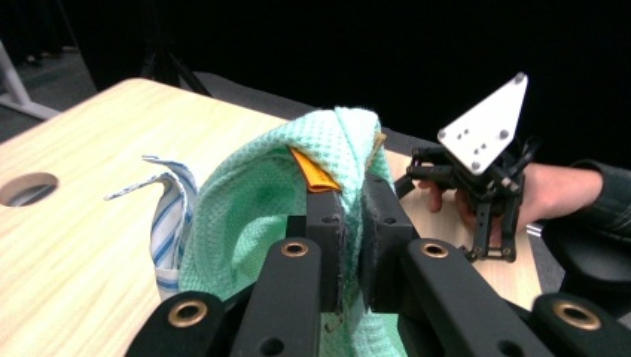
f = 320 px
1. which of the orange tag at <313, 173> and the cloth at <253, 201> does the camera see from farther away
the cloth
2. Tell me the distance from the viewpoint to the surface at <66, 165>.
about 355 mm
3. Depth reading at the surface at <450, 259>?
about 67 mm
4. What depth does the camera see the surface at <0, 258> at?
about 269 mm
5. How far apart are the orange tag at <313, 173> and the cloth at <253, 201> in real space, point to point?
about 55 mm
